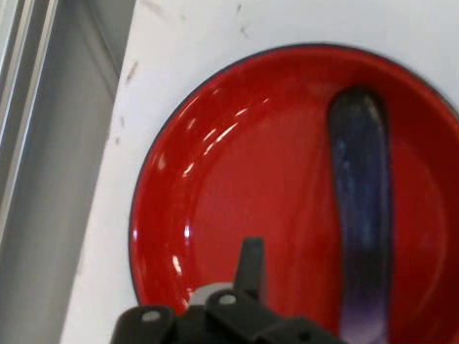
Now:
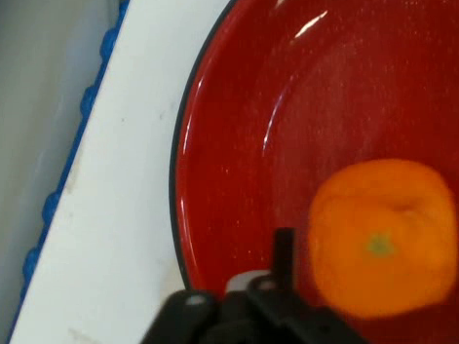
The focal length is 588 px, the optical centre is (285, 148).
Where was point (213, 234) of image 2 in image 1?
[163, 287]
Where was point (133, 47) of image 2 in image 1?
[108, 177]
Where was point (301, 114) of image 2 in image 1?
[209, 203]
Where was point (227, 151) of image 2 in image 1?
[166, 234]
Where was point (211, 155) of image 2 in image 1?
[156, 238]
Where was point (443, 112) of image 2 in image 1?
[290, 189]
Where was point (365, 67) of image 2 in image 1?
[242, 169]
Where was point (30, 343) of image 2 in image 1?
out of view
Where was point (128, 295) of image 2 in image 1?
hidden
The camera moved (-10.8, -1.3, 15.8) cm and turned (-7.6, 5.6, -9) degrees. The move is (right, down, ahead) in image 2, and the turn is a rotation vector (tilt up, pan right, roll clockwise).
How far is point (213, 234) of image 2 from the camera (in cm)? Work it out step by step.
In image 1: (163, 287)
Lens distortion: small
With the camera's turn undone = (163, 287) rotated by (7.6, -5.6, 9) degrees = (90, 184)
Shift in x = 90 - 213 = -123 px
Pixels from centre = 90 - 285 = -195 px
Depth = (focal length * move right - pixels from centre * move ahead) / shift = (588 * (-10.8) - (-195) * 15.8) / (-123) = (-6350.4 - (-3081)) / (-123) = -3269.4 / (-123) = 26.6 cm
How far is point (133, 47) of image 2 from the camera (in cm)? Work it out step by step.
In image 1: (108, 177)
Lens distortion: small
With the camera's turn undone = (108, 177) rotated by (7.6, -5.6, 9) degrees = (46, 65)
Shift in x = 46 - 133 = -87 px
Pixels from centre = 46 - 285 = -239 px
Depth = (focal length * move right - pixels from centre * move ahead) / shift = (588 * (-10.8) - (-239) * 15.8) / (-87) = (-6350.4 - (-3776.2)) / (-87) = -2574.2 / (-87) = 29.6 cm
